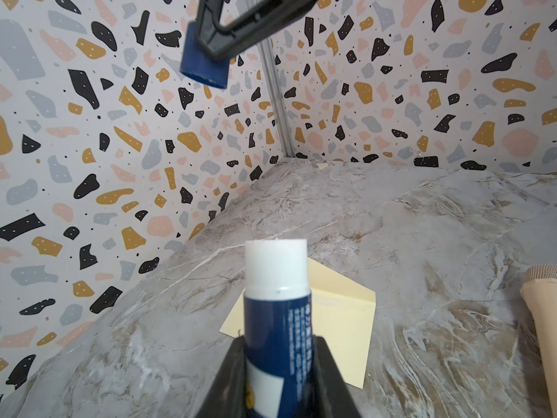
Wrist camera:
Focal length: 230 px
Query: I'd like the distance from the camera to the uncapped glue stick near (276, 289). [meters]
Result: About 0.070 m from the camera.
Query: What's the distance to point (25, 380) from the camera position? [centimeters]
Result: I'd say 40.8 cm.
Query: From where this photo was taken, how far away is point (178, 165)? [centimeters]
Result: 57.6 cm, roughly.
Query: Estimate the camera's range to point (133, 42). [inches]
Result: 18.6 in from the camera.
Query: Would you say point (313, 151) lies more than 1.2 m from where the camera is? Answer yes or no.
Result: No
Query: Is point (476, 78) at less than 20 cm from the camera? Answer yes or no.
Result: No
